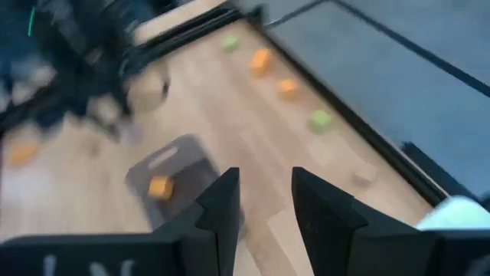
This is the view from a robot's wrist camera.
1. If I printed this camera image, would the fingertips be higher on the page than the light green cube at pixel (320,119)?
No.
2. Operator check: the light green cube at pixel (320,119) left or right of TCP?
Right.
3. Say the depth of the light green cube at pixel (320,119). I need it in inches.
Approximately 19.0in.
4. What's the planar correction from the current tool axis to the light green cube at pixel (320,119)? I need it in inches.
Right 5.4in and down 3.2in.
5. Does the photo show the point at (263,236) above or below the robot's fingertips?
Below.
